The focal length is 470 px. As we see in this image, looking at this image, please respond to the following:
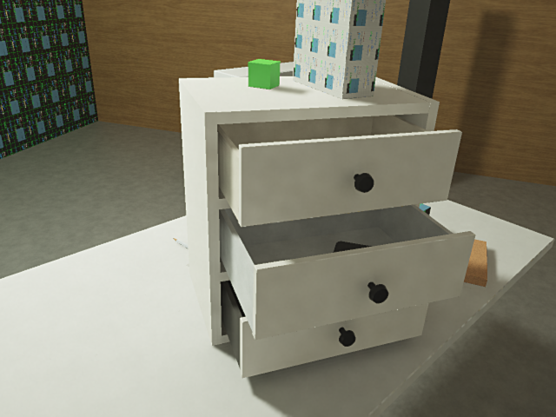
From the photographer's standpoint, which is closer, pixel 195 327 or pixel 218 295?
pixel 218 295

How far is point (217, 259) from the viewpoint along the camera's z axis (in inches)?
29.65

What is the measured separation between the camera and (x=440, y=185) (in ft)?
2.341

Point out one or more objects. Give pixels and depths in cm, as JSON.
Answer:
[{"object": "block", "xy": [263, 74], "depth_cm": 78.4}]

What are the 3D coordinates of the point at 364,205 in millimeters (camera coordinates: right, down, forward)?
(127, -4, 682)

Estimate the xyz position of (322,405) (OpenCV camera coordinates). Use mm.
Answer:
(69, 305, 721)

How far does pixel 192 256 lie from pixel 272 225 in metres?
0.204

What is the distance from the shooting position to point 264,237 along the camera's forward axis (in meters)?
0.845

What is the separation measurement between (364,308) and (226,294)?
24.8 cm

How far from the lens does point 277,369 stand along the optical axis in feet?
2.480

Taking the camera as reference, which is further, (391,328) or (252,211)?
(391,328)

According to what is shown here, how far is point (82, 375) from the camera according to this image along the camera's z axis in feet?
2.493

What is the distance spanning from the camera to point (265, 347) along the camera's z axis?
72.5 cm

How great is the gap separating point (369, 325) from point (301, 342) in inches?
4.91

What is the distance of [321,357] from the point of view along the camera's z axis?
778 mm

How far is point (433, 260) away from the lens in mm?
673

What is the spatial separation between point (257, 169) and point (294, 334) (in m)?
0.287

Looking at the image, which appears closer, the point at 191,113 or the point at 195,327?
the point at 191,113
